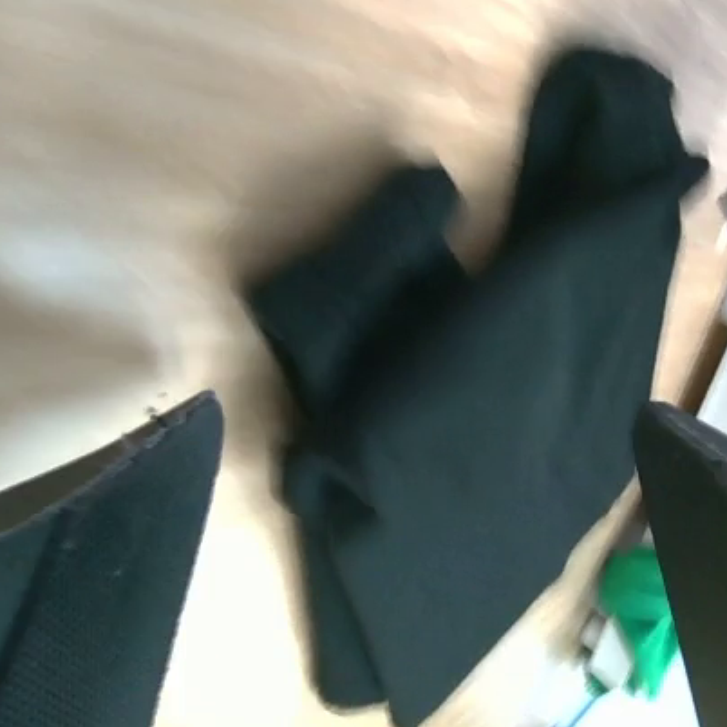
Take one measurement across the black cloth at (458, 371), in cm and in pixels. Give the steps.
True size ≈ 19.0 cm
Edge pixels: (301, 547), (676, 131)
Apparent size = √((676 − 301)² + (547 − 131)²) = 560 px
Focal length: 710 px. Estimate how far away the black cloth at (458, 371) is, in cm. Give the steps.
Distance = focal length × true size / apparent size = 710 × 19.0 / 560 = 24.1 cm
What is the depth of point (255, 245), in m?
0.158
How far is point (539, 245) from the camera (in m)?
0.214
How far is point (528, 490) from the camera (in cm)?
27.7
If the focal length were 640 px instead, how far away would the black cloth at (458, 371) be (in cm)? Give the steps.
Distance = focal length × true size / apparent size = 640 × 19.0 / 560 = 21.7 cm
